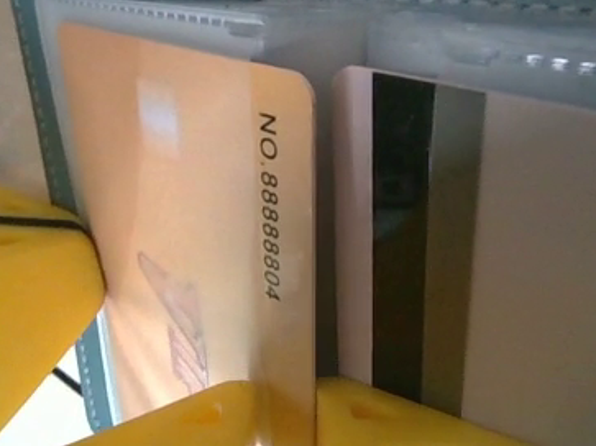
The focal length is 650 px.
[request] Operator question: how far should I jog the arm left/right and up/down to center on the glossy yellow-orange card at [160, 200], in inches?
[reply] left by 0.7 in and up by 1.1 in
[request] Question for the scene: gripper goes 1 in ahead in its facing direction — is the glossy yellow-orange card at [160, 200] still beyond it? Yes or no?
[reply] no
